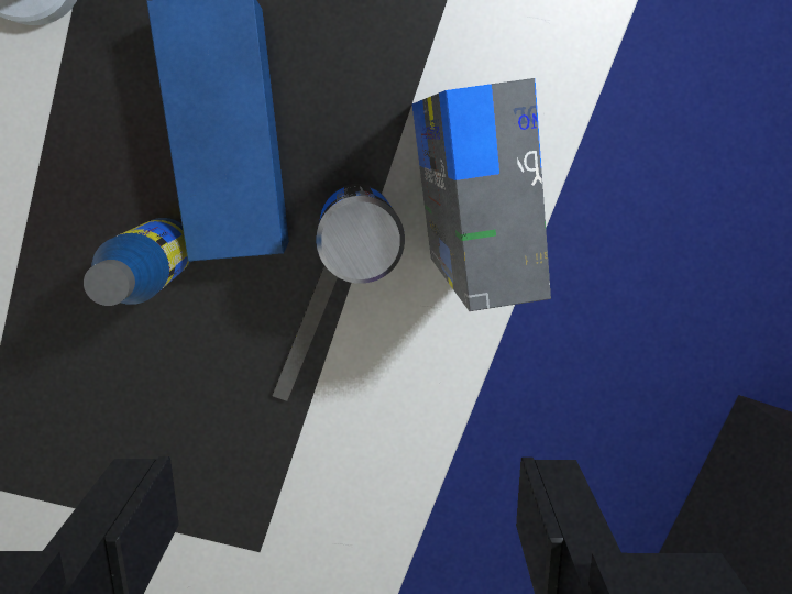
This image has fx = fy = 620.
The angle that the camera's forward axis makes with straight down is 15°.
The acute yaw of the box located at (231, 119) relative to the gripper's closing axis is 86°.
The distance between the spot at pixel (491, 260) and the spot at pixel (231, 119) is 23.9cm.
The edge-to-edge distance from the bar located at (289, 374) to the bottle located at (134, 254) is 11.4cm.
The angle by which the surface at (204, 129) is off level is 0°.
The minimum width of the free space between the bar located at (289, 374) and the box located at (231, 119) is 3.9cm.
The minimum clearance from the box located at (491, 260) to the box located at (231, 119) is 12.2cm.
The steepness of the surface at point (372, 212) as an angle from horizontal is 0°.
